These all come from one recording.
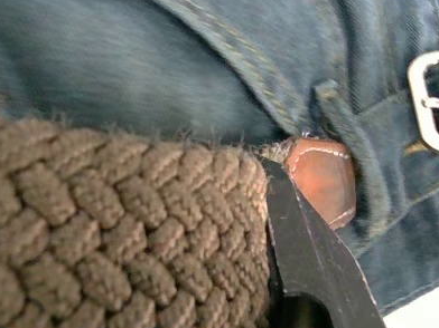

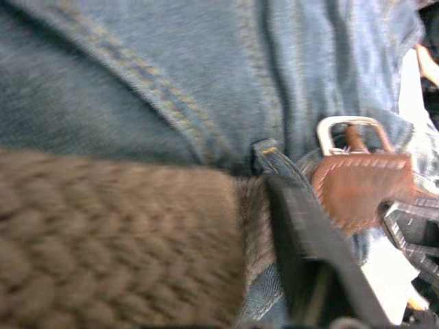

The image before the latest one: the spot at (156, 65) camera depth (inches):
4.6
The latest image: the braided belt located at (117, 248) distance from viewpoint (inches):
2.3
